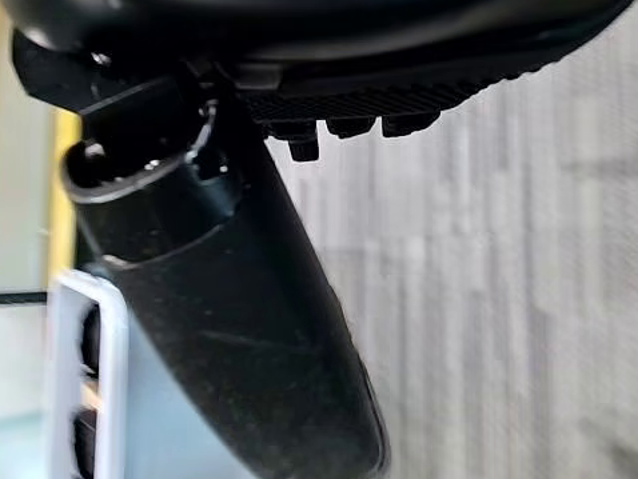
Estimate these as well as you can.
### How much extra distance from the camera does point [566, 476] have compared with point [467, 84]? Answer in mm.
509mm farther.

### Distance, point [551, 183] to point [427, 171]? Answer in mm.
210mm or so.

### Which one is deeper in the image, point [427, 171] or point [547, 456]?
Point [427, 171] is the more distant one.

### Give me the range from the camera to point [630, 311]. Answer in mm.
The depth is 528mm.

